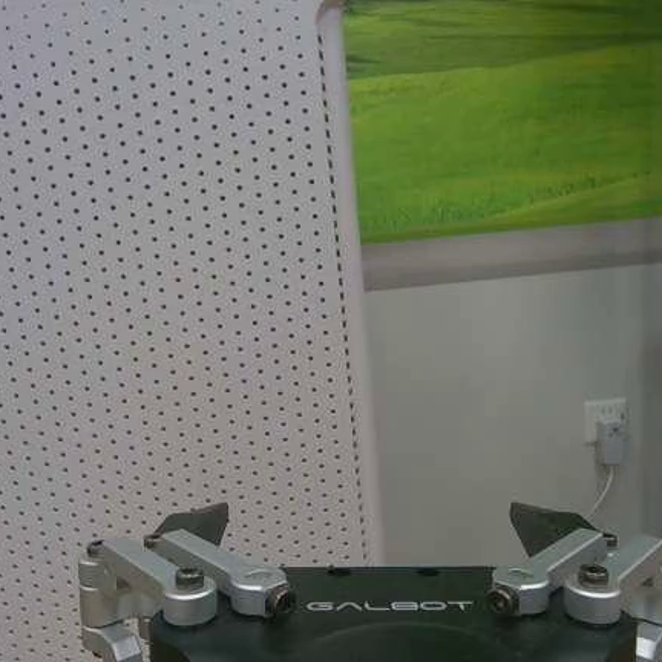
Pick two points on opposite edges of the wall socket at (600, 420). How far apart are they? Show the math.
Real size: about 8.2 cm
Endpoints: (585, 422), (627, 418)
Size in the image = sqrt((627 - 585)^2 + (422 - 418)^2) = 42 px
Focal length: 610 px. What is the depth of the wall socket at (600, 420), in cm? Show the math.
Distance = focal length * real size / size in the image = 610 * 8.2 / 42 = 119.1 cm
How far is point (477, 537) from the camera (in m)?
1.234
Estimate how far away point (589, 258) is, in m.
1.140
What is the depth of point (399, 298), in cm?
113.5
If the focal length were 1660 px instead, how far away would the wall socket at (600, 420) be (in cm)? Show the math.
Distance = focal length * real size / size in the image = 1660 * 8.2 / 42 = 324.1 cm
